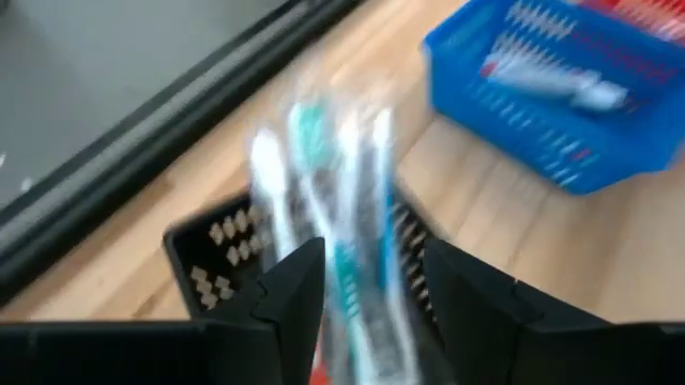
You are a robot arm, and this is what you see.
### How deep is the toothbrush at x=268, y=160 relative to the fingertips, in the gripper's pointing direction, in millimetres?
55 mm or so.

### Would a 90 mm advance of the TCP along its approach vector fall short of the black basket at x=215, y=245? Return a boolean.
false

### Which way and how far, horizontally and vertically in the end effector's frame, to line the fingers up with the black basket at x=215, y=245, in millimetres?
You'd move 72 mm left and 23 mm down.

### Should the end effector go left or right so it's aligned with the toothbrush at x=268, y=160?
Left, no doubt.

